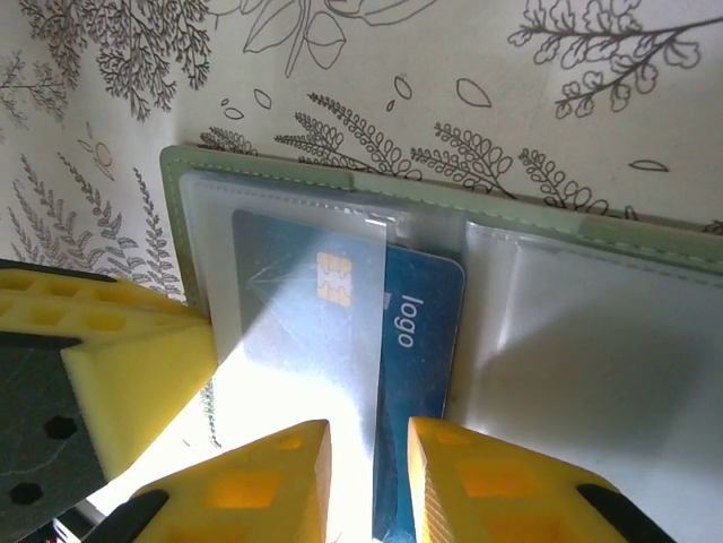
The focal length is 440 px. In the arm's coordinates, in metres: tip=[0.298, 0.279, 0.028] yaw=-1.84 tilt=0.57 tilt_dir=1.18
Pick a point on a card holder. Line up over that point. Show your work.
Card holder: at (271, 170)
Where the gripper would land: (385, 422)
Offset right in the image ≈ -0.032 m
Offset up in the image ≈ 0.052 m
Image right, in the arm's axes = (cos(yaw), sin(yaw)) = (cos(-1.84), sin(-1.84)) = (-0.266, -0.964)
Image up, in the arm's axes = (-sin(yaw), cos(yaw)) = (0.964, -0.266)
Move = offset right × image right + offset up × image up = -0.032 × (-0.266, -0.964) + 0.052 × (0.964, -0.266) = (0.059, 0.017) m
Target = tip + move = (0.298, 0.279) + (0.059, 0.017) = (0.357, 0.296) m
Distance to move = √(0.059² + 0.017²) = 0.061 m
Lined up to begin with (within 0.02 m)? 0.061 ≥ 0.02, so no
